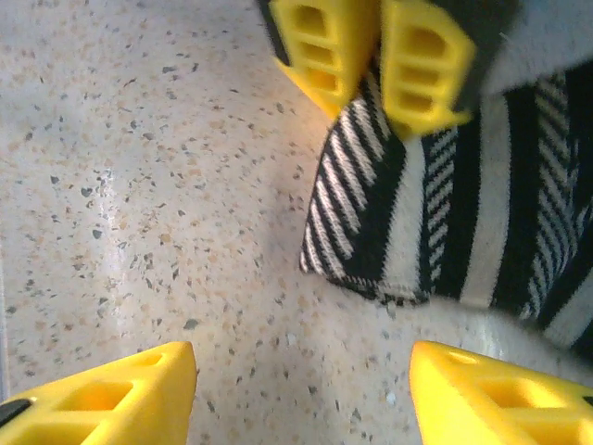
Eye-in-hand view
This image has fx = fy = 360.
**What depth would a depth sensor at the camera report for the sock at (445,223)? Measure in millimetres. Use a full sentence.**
The camera's distance to the sock at (445,223) comes out to 125 millimetres.

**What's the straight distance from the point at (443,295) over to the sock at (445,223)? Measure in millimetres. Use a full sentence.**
The estimated distance from the sock at (445,223) to the point at (443,295) is 26 millimetres.

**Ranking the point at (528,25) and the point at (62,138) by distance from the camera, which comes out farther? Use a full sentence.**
Ranking the point at (528,25) and the point at (62,138) by depth, the farther comes out as the point at (528,25).

